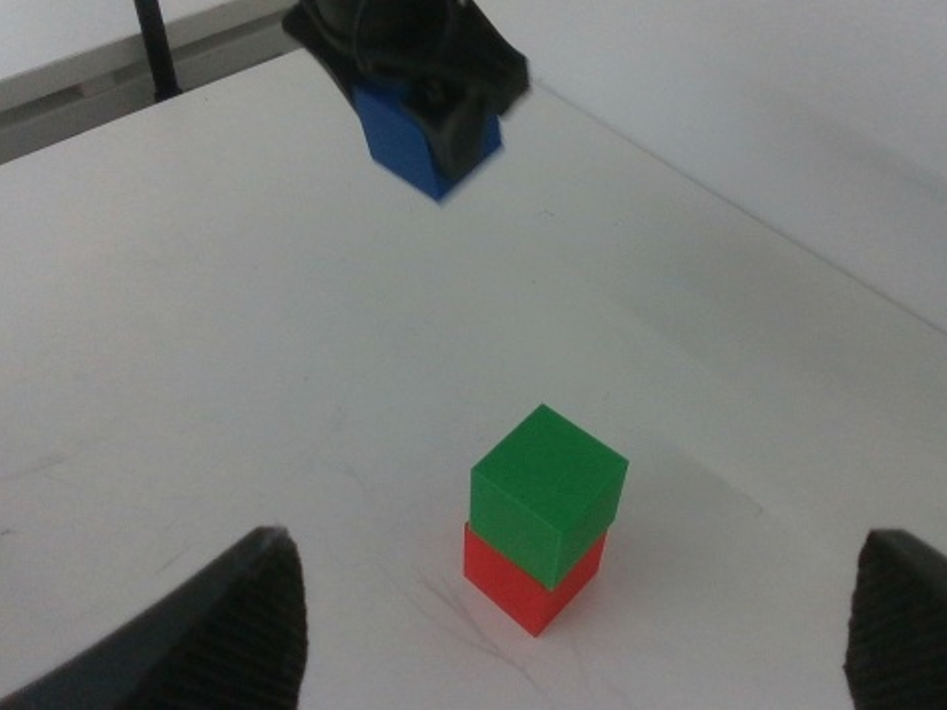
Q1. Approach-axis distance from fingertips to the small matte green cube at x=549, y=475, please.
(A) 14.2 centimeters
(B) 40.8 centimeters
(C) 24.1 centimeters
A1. C

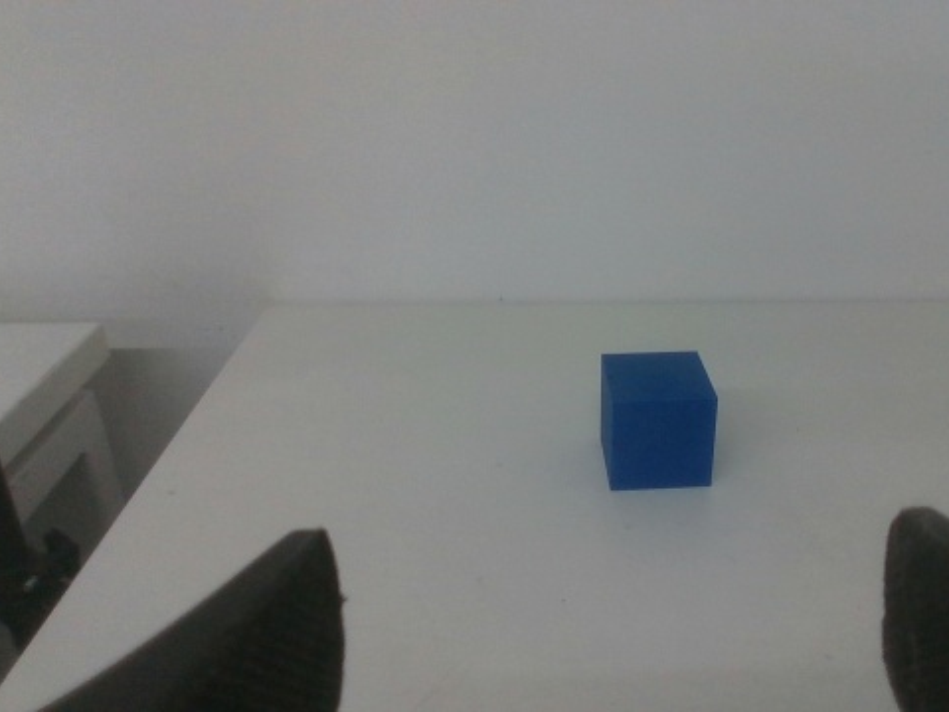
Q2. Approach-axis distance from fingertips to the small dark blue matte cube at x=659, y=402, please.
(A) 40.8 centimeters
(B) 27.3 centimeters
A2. B

